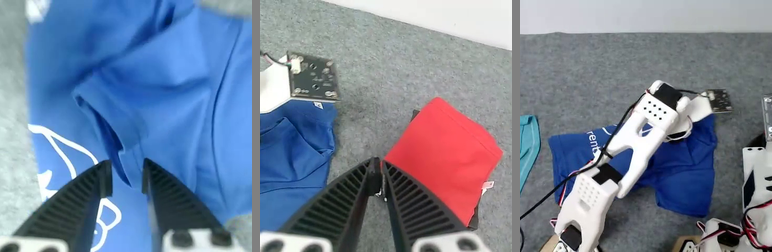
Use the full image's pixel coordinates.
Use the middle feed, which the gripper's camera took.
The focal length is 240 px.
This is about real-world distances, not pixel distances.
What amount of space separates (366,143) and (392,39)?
24.2 cm

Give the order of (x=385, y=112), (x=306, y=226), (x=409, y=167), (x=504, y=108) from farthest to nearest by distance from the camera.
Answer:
(x=504, y=108) → (x=385, y=112) → (x=409, y=167) → (x=306, y=226)

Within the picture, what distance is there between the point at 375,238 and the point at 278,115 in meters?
0.217

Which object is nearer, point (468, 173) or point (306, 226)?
point (306, 226)

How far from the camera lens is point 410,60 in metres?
0.482

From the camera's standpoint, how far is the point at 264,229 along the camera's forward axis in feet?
0.955

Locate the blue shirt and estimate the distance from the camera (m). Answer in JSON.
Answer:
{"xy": [271, 168], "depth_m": 0.314}

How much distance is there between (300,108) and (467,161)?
10.16 inches

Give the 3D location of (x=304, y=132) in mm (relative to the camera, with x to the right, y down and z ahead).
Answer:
(-116, 9, 344)

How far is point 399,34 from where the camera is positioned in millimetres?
505

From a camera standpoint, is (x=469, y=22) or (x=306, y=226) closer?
(x=306, y=226)

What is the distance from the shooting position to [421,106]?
0.440 meters

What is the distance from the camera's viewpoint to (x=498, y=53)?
57.9cm

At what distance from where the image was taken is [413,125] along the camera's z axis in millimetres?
355

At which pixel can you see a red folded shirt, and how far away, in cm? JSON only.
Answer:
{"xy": [444, 152], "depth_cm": 34.7}

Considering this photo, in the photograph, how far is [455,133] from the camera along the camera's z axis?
365 mm

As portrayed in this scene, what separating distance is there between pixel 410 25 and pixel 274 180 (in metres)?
0.415

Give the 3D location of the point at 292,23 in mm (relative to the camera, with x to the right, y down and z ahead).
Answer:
(-169, -186, 434)

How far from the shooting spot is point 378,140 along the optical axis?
384mm
